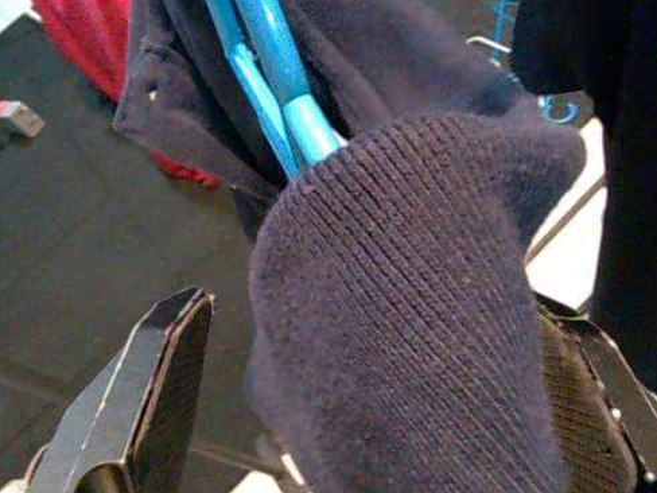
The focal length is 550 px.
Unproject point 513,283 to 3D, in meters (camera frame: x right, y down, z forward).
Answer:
(0.023, 0.004, 0.068)

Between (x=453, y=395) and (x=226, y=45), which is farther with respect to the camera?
(x=226, y=45)

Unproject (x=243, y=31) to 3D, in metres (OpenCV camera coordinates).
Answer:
(-0.017, -0.043, 0.109)

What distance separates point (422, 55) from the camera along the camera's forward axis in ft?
0.395

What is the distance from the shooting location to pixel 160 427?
7.6 cm

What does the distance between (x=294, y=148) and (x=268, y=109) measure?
13 mm

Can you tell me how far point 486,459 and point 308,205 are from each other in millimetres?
36

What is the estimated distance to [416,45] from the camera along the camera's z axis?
4.74 inches

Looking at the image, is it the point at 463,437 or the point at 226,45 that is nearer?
the point at 463,437

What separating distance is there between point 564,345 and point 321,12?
3.38 inches

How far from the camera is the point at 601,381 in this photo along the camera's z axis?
74 millimetres

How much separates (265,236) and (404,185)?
0.018 meters

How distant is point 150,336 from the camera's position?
8.5 cm

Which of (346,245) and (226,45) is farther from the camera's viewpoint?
(226,45)

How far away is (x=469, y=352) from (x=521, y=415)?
1.0 centimetres

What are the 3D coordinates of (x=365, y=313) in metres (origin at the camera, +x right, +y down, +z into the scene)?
(0.004, 0.008, 0.064)

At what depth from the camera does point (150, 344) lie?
82 mm

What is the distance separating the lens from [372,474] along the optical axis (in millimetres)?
67

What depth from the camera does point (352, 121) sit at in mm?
122

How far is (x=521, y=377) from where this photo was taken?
67 mm

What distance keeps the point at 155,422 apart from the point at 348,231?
0.123 feet
